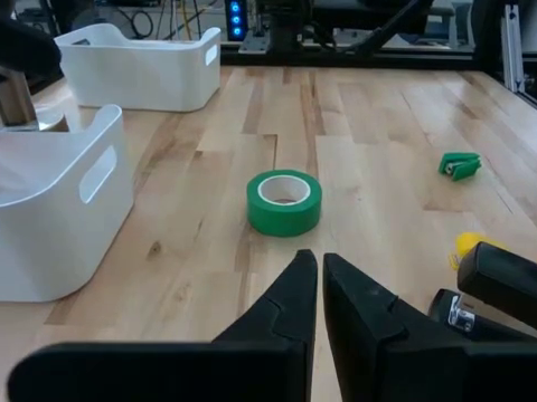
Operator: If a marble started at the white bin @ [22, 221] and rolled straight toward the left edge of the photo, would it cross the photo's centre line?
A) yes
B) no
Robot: B
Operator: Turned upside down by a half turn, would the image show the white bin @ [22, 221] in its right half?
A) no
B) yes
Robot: B
